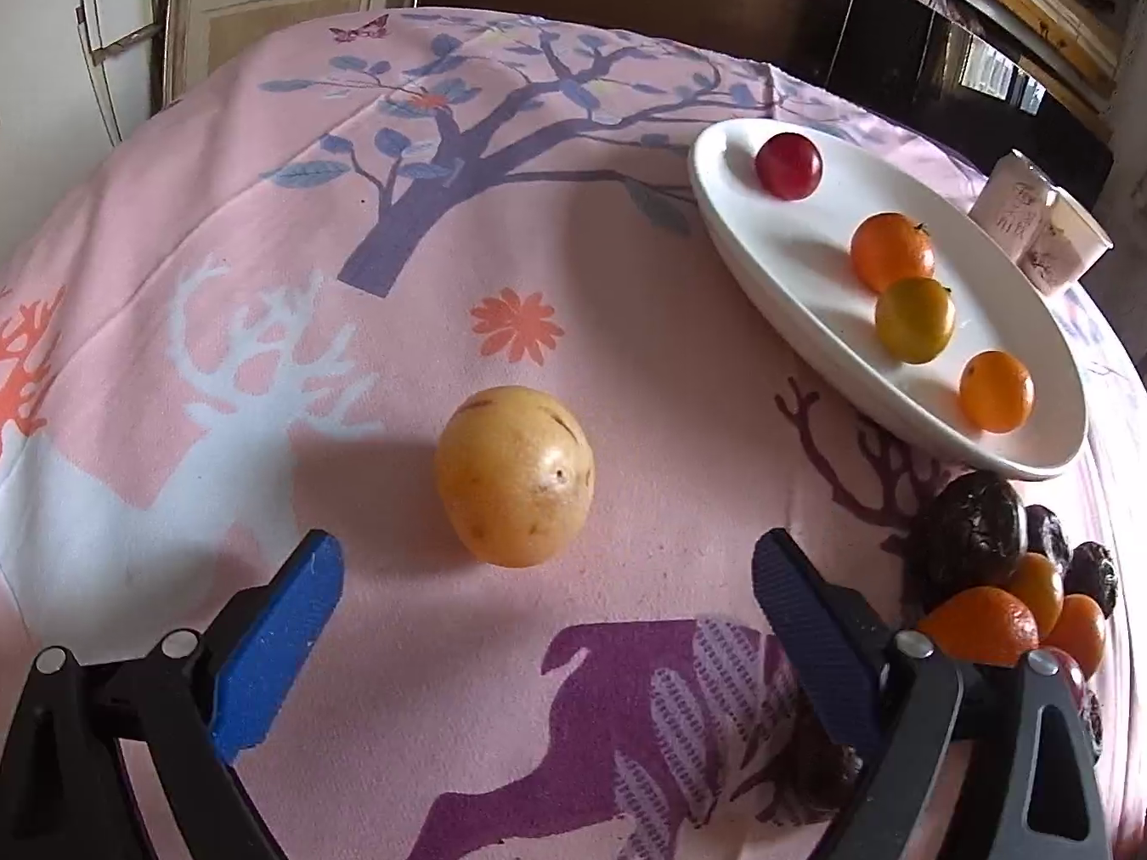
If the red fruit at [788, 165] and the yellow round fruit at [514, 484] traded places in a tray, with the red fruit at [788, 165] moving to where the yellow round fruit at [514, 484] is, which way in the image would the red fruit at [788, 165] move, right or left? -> left
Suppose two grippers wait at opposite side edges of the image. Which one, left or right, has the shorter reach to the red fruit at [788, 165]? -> right
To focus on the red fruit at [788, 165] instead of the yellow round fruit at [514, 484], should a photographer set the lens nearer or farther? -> farther
